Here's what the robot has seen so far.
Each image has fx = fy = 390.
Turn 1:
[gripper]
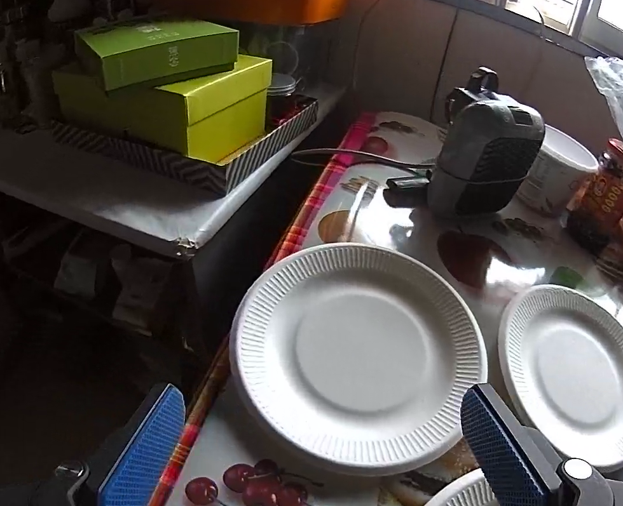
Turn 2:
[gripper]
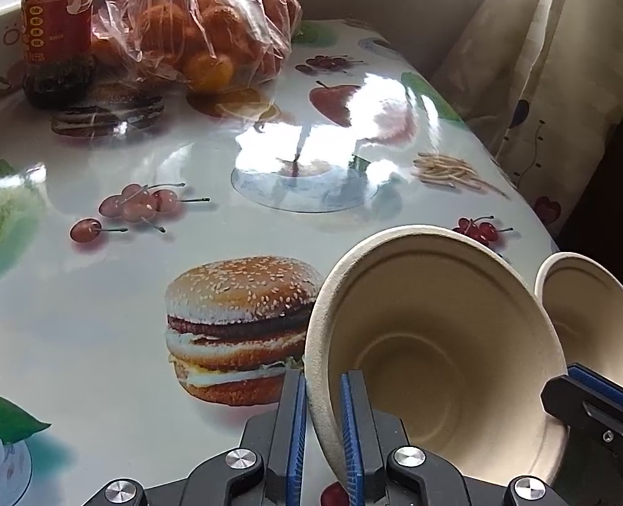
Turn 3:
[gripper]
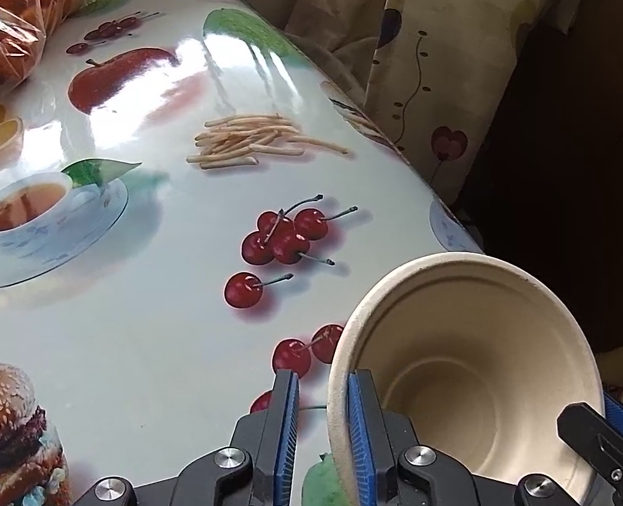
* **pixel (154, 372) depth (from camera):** 14.9 cm
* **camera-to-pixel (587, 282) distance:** 69.4 cm
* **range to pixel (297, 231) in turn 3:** 20.3 cm
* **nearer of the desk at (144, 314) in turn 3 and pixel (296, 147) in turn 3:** the desk at (144, 314) in turn 3
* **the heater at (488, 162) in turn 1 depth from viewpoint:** 32.7 cm
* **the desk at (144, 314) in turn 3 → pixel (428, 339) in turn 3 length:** 12.7 cm
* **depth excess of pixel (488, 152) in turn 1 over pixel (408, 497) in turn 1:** 12.4 cm
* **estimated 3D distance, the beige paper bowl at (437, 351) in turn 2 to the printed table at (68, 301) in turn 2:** 19.1 cm
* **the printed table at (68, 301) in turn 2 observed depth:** 17.3 cm
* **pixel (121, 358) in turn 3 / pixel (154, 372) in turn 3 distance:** 1.6 cm
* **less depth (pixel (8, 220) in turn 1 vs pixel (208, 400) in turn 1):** pixel (208, 400) in turn 1
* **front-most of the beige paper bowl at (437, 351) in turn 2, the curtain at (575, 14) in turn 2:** the beige paper bowl
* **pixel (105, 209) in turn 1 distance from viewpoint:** 36.0 cm
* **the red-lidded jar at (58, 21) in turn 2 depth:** 20.1 cm
